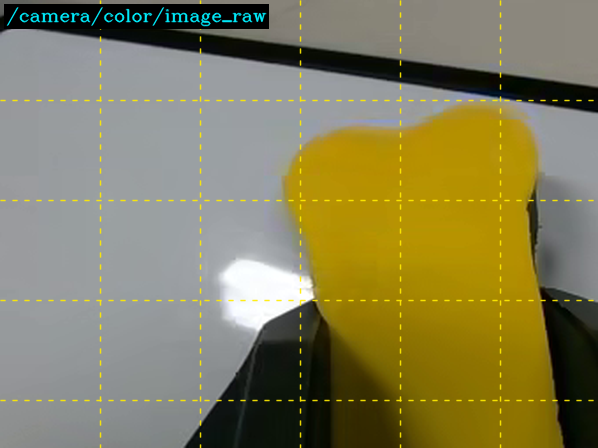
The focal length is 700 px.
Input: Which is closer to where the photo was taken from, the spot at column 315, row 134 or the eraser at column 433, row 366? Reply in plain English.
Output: Should be the eraser at column 433, row 366.
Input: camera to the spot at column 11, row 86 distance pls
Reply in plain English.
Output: 159 mm.
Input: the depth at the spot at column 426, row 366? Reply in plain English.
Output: Somewhere near 84 mm.
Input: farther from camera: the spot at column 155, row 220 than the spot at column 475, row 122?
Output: yes
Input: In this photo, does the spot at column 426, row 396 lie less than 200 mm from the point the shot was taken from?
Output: yes
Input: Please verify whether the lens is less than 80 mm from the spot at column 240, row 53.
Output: no
